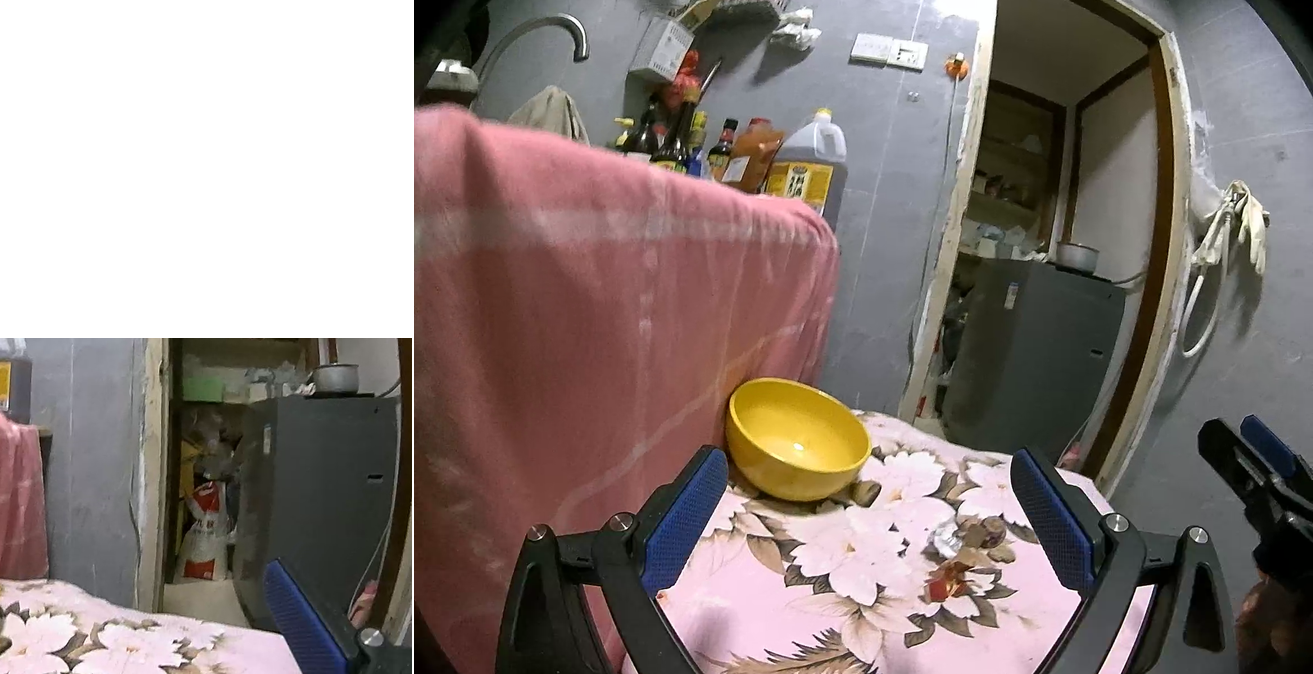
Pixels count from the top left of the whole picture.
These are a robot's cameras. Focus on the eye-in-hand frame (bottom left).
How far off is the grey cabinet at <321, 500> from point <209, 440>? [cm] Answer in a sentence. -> Measured point to point, point <209, 440> and the grey cabinet at <321, 500> are 75.4cm apart.
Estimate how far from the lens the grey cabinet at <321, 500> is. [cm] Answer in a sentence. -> The distance from the camera to the grey cabinet at <321, 500> is 114.6cm.
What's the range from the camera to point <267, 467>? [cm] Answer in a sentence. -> The camera is separated from point <267, 467> by 120.2cm.
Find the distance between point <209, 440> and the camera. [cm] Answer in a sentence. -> From the lens, point <209, 440> is about 172.1cm away.
